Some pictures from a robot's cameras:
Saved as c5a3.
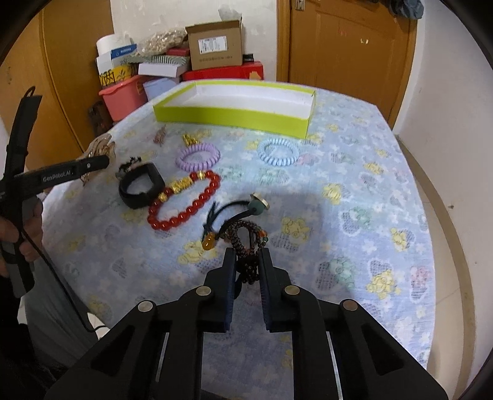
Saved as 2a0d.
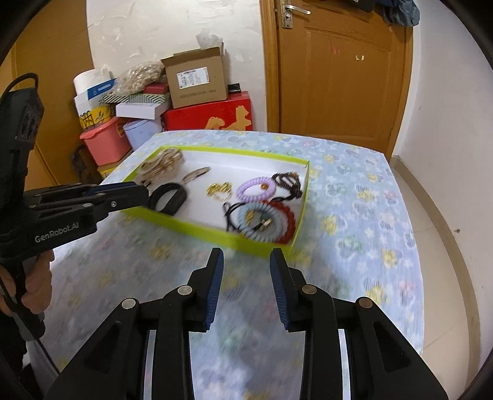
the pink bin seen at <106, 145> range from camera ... 26.7 inches
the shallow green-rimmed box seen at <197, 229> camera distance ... 7.9 inches
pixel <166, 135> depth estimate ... 17.8 inches
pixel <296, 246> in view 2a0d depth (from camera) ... 8.0 inches
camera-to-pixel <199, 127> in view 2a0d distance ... 31.2 inches
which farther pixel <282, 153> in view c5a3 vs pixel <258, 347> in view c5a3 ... pixel <282, 153> in view c5a3
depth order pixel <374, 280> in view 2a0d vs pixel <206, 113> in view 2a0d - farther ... pixel <206, 113> in view 2a0d
